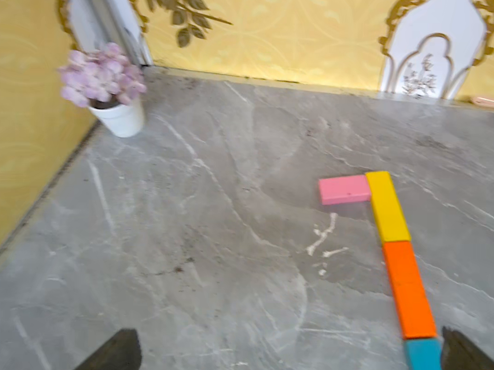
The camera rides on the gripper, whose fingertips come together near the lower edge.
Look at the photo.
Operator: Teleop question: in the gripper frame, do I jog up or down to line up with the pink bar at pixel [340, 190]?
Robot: Down.
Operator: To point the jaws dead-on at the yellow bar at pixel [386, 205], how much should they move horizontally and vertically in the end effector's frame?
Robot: 12.3 cm to the right, 11.0 cm down.
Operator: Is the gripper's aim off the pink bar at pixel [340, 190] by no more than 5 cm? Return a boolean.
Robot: False
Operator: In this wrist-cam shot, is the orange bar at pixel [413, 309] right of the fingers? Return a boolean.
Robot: True
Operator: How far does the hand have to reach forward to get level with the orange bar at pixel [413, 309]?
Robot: Approximately 14.9 cm.
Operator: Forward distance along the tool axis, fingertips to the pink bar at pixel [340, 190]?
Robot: Approximately 27.0 cm.
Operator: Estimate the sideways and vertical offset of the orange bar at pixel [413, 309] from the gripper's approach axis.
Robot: 12.7 cm to the right, 15.7 cm down.
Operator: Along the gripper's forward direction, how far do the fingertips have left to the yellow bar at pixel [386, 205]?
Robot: Approximately 24.9 cm.
